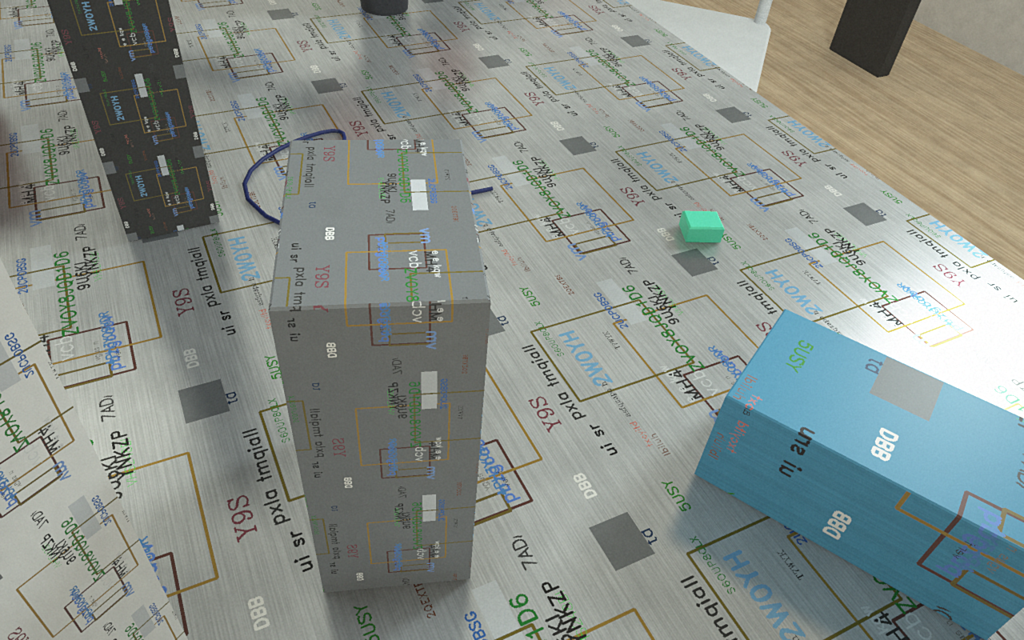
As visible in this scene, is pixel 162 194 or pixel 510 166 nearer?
pixel 162 194

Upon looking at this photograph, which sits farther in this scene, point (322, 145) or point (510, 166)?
point (510, 166)

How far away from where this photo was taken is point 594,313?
0.46 metres

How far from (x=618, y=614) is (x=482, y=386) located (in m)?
0.14

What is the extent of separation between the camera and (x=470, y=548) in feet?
1.02

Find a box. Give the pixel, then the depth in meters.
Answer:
(383, 355), 0.228 meters

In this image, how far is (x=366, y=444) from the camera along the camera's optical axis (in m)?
0.26

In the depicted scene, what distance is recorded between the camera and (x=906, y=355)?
0.45m

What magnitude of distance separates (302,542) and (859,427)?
0.25m

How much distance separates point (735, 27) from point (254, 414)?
168.9cm

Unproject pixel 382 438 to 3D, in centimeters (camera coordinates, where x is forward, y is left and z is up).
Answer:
(25.5, 4.3, -4.0)

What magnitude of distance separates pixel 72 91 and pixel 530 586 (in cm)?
53.8

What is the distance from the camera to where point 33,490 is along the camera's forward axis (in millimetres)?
180

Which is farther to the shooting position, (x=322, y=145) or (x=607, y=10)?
(x=607, y=10)

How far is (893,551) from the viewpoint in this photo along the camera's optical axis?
33.0cm

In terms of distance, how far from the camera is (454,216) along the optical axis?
0.811ft

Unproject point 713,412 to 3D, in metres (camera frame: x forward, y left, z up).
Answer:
(0.410, -0.108, -0.050)

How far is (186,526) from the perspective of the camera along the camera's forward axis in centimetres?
33.8
